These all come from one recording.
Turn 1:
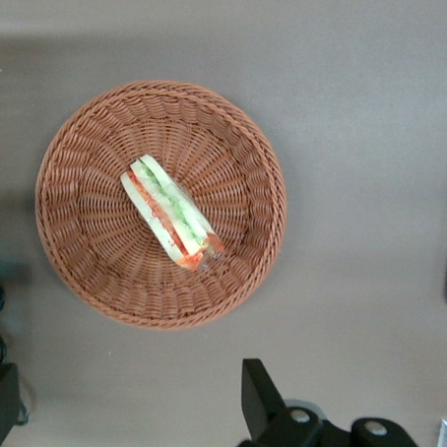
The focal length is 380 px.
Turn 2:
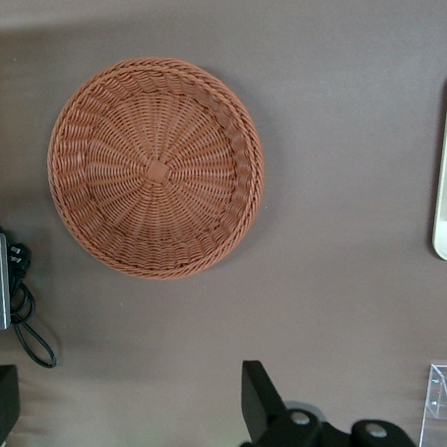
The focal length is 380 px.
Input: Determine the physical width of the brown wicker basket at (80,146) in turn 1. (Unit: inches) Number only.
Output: 11.5
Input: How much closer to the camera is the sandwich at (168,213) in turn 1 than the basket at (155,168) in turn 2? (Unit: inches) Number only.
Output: 5.9
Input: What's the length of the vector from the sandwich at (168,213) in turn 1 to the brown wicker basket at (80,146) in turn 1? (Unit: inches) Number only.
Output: 5.8
